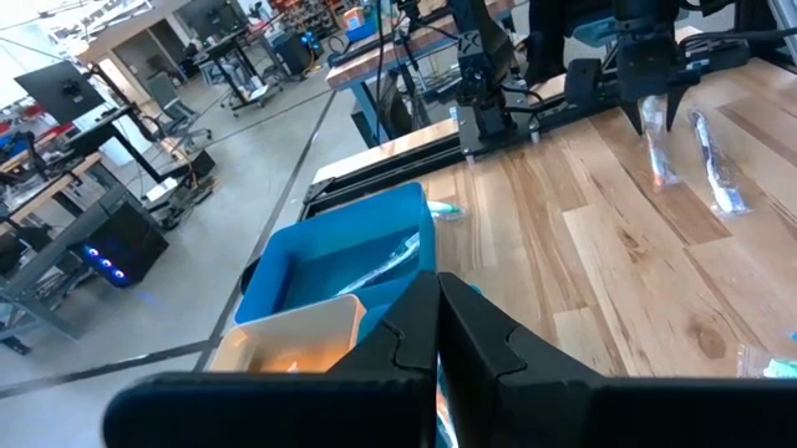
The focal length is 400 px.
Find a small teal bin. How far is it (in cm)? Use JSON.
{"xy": [321, 253], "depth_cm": 64.5}
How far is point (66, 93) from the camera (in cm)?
327.9
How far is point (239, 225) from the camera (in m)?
3.079
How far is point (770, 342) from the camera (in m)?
0.295
